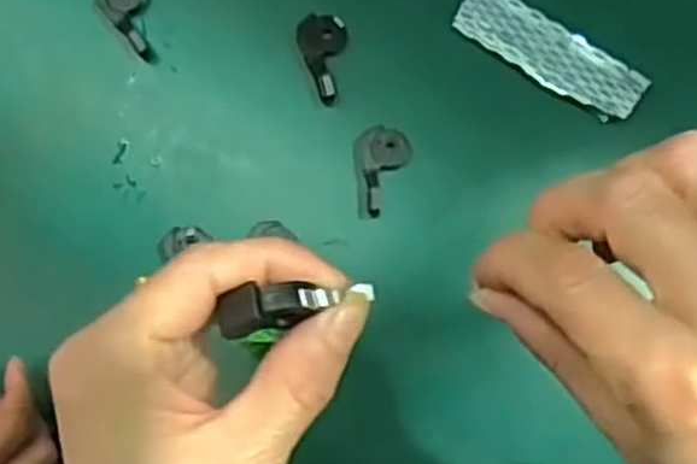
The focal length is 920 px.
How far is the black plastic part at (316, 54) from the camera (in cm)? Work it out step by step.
Opposite edges: (337, 16), (321, 101)
True size: about 4.6 cm
Apparent size = sqrt((337 - 321)^2 + (101 - 16)^2) = 86 px
Depth = focal length * true size / apparent size = 920 * 4.6 / 86 = 49.2 cm
